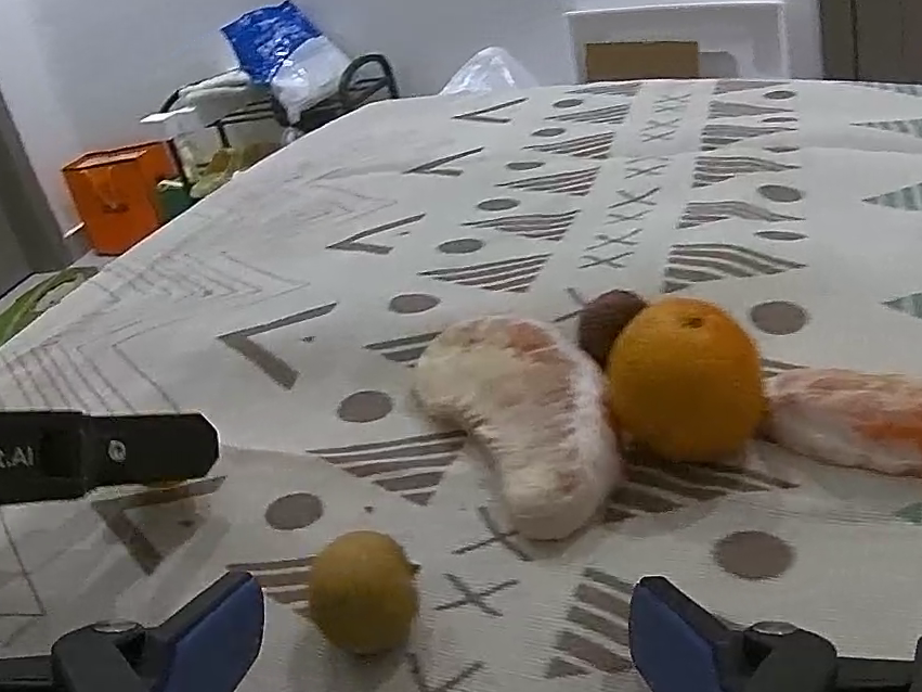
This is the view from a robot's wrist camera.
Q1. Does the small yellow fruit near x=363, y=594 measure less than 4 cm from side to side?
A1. Yes

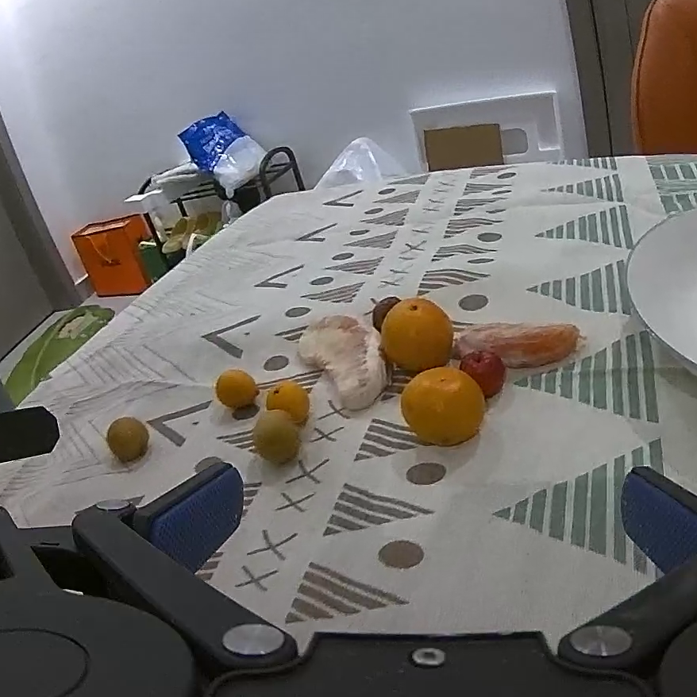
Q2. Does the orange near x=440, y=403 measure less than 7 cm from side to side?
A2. Yes

